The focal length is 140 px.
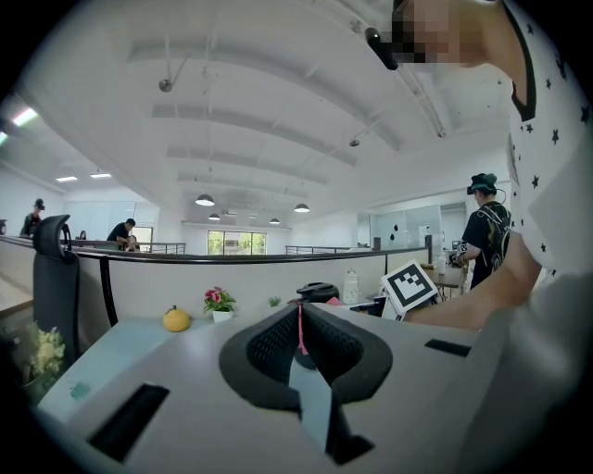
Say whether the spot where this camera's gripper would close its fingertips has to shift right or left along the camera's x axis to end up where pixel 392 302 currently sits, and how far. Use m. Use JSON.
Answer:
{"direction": "right", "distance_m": 0.133}

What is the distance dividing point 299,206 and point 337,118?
278.9 cm

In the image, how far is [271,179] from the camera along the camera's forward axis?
195.79 inches

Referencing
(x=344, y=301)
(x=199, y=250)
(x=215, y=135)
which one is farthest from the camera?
(x=199, y=250)

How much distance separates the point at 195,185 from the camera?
4.56m

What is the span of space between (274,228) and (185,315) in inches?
236.75

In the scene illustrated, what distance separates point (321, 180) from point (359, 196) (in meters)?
1.72

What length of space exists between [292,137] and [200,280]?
3610 millimetres

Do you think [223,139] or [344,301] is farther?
[223,139]

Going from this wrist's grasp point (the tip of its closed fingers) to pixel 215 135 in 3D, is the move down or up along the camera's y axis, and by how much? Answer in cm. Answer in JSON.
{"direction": "up", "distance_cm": 253.9}

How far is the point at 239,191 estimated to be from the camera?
566.5 centimetres

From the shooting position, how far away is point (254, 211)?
19.782ft

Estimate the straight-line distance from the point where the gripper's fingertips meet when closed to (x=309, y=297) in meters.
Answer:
0.22

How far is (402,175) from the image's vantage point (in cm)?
295.3

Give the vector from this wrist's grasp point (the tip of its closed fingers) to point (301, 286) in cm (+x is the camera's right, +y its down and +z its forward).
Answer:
(1.8, 21.7, 59.3)

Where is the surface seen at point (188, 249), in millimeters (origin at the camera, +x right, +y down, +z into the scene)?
(-4573, 622, 5061)

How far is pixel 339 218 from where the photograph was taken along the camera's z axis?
16.614 ft

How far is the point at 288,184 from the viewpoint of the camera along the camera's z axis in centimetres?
540.7

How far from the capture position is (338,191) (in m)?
4.98

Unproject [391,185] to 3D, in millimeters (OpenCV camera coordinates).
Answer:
(2562, -1335, 3243)

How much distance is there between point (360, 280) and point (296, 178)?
15.090 feet

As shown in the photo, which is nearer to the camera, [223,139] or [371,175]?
[223,139]

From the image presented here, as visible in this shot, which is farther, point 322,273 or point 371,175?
point 371,175

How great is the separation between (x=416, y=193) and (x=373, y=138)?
1.70 meters

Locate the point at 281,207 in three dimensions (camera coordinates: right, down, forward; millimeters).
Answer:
(-731, -1298, 6583)

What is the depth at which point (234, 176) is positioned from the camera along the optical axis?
4.62 m

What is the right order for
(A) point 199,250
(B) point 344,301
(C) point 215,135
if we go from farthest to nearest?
(A) point 199,250, (C) point 215,135, (B) point 344,301
